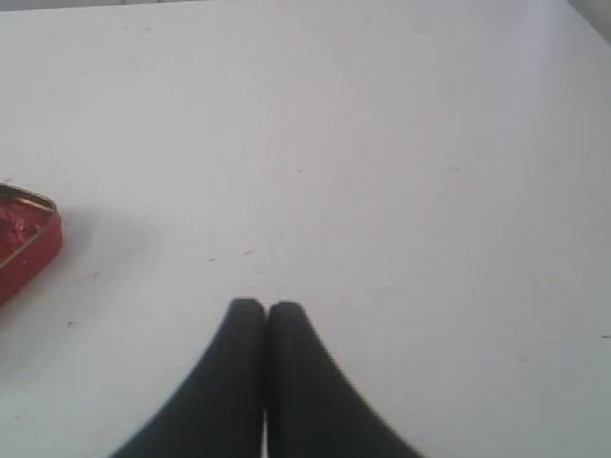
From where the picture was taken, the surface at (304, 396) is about 8.7 centimeters away.
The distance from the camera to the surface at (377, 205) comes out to 40.3 centimeters.
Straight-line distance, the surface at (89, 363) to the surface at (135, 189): 14.3 centimeters.
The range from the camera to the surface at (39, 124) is 50.3 centimeters.
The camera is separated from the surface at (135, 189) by 42.9 centimeters.
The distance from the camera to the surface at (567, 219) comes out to 38.7 centimeters.
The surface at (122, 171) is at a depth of 44.5 centimeters.
